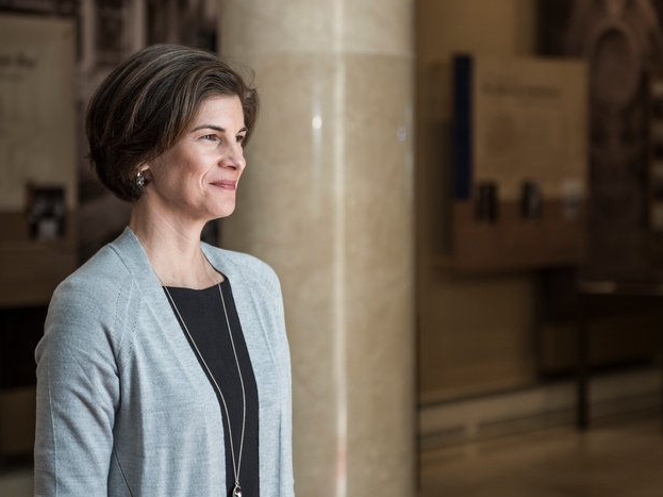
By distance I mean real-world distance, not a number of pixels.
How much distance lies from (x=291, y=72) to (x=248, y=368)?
2.65 metres

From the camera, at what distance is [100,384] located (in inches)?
86.8

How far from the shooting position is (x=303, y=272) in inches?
194

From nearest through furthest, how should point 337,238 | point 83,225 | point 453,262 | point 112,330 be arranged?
point 112,330, point 337,238, point 83,225, point 453,262

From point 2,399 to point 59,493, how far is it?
19.6ft

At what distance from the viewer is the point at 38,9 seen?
7992 mm

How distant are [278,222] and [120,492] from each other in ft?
8.93

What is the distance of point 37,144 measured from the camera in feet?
26.1

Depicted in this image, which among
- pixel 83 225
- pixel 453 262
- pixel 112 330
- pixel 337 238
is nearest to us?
pixel 112 330

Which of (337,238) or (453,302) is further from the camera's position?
(453,302)

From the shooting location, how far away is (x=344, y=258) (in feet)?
16.2

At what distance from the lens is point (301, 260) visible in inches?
194

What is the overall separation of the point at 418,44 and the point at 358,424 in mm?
5574

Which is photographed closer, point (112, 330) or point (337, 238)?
point (112, 330)

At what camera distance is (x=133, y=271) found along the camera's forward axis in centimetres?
229

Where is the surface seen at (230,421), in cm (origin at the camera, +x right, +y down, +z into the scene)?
(-17, 29, 233)

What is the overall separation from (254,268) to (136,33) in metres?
6.19

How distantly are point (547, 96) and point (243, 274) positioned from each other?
8.85m

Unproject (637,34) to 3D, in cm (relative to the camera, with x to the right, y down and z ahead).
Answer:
(272, -190, 1209)

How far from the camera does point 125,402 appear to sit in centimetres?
223

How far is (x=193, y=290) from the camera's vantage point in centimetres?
238

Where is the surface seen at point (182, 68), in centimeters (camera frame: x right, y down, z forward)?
(-24, -30, 227)

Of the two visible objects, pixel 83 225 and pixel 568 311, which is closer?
pixel 83 225
